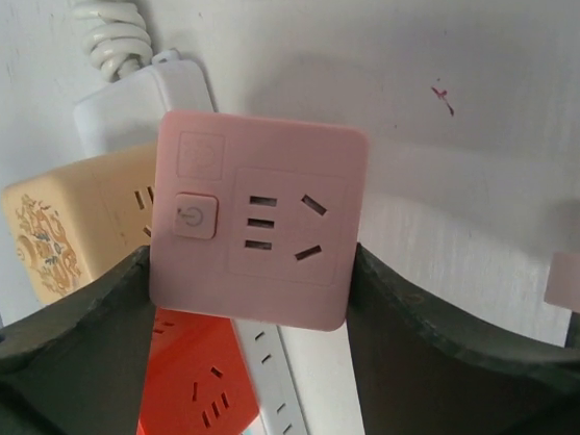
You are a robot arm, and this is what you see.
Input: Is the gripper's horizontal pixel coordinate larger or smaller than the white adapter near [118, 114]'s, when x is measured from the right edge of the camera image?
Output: smaller
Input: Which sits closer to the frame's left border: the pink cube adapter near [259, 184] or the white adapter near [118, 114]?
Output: the white adapter
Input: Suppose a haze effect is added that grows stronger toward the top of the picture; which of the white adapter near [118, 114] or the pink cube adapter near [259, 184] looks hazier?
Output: the white adapter
